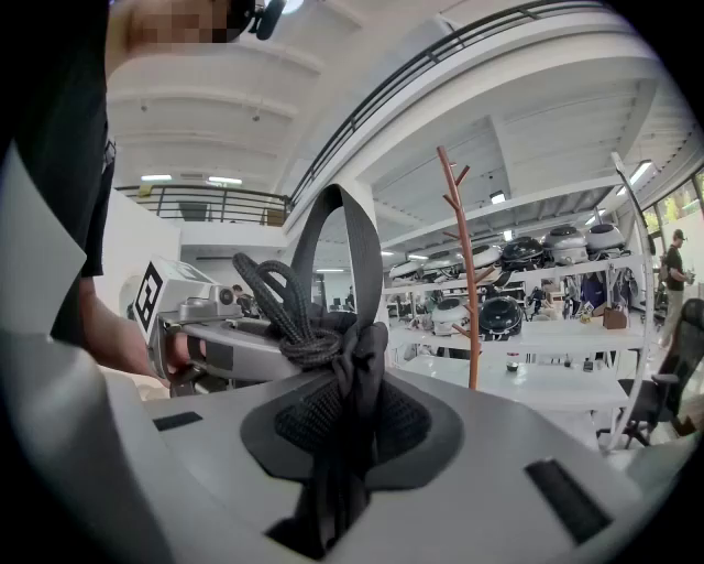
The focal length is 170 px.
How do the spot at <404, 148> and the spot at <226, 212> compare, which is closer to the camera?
spot at <404, 148>
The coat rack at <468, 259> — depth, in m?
0.57
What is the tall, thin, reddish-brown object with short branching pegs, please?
A coat rack
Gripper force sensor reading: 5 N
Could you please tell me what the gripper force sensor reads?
5 N
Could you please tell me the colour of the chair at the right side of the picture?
Black
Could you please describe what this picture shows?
A fisheye view of a bright, white workshop shows a knotted dark cord and strap close to the camera, a person holding a device on the left, and shelves of rounded machines in the background.
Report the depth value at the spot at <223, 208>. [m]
3.01
